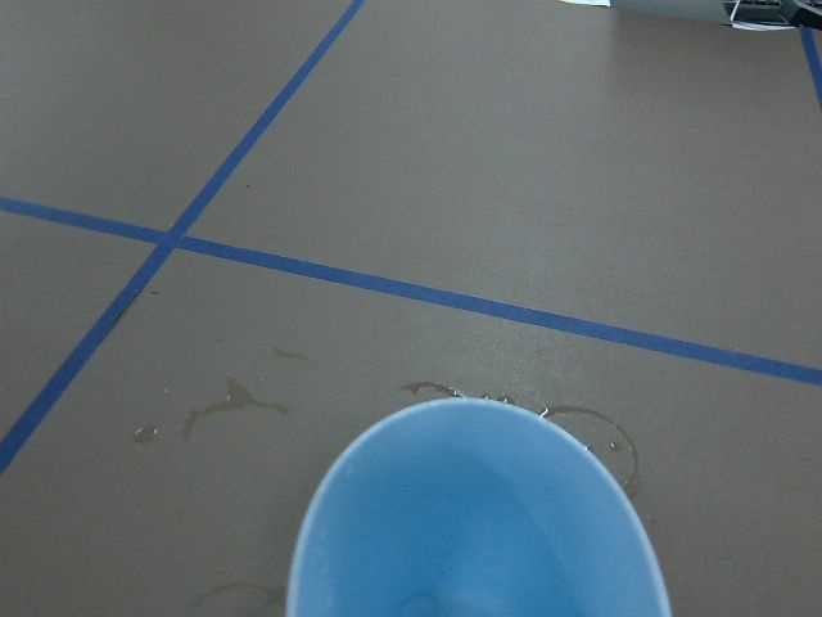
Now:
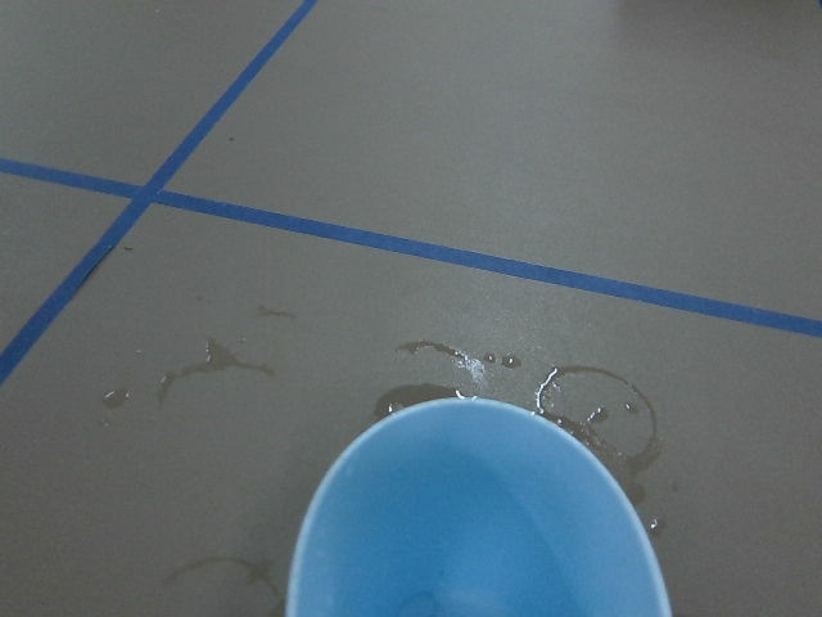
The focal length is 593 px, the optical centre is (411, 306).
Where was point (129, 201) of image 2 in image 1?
[154, 246]
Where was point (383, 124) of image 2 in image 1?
[389, 171]
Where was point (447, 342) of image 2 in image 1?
[447, 383]
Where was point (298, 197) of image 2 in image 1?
[310, 242]
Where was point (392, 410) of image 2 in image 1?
hidden
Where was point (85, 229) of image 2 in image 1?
[114, 273]
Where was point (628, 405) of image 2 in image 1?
[613, 444]
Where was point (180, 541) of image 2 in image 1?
[205, 568]
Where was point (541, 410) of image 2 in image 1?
hidden
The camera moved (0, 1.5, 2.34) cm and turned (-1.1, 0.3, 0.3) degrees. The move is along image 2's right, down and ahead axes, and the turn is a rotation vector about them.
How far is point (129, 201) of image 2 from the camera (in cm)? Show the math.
In image 1: (154, 246)
Lens distortion: small
With the camera's turn undone = (154, 246) rotated by (1.1, -0.3, -0.3) degrees = (149, 236)
Disparity in y = 236 - 201 = 35 px
Pixels from centre = 236 - 306 = -70 px
Depth = (focal length * move down - pixels from centre * move ahead) / disparity = (593 * 1.5 - (-70) * 2.34) / 35 = (889.5 - (-163.8)) / 35 = 1053.3 / 35 = 30.1 cm
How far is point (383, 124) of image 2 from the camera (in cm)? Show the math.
In image 1: (389, 171)
Lens distortion: small
With the camera's turn undone = (389, 171) rotated by (1.1, -0.3, -0.3) degrees = (385, 159)
Disparity in y = 159 - 124 = 35 px
Pixels from centre = 159 - 306 = -147 px
Depth = (focal length * move down - pixels from centre * move ahead) / disparity = (593 * 1.5 - (-147) * 2.34) / 35 = (889.5 - (-343.98)) / 35 = 1233.48 / 35 = 35.2 cm
